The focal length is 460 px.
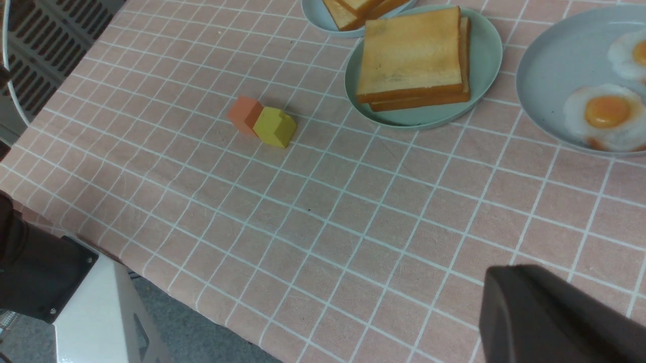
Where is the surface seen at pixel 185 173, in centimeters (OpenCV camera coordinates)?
(-20.0, -2.3, 62.5)

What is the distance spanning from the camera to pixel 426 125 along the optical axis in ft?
1.626

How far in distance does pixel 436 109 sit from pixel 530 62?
4.33 inches

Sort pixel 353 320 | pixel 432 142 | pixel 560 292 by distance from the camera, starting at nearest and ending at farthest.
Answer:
1. pixel 560 292
2. pixel 353 320
3. pixel 432 142

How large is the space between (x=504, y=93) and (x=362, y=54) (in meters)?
0.187

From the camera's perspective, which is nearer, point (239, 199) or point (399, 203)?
point (399, 203)

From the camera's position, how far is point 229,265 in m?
0.525

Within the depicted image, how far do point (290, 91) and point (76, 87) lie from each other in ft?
1.495

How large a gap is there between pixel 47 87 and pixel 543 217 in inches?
46.09

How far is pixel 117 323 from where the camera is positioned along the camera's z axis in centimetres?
56.2

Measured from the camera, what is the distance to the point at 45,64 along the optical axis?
111.0 centimetres

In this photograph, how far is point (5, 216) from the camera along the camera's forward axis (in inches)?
20.14

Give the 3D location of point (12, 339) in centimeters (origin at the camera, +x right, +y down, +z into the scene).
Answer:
(-119.0, 55.7, 169.7)

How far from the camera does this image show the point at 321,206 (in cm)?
51.7

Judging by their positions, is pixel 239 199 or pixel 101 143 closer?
pixel 239 199

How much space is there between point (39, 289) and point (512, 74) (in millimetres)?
615

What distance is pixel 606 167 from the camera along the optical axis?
0.429m

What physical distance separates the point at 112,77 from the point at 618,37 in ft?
2.486

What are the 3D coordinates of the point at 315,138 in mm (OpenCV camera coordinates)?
(-22, -64, 569)

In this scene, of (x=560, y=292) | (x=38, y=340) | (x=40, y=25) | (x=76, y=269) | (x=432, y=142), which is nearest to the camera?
(x=560, y=292)

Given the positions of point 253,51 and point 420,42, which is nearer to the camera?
point 420,42

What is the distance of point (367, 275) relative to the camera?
1.508 feet

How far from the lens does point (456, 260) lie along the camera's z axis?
1.426 ft
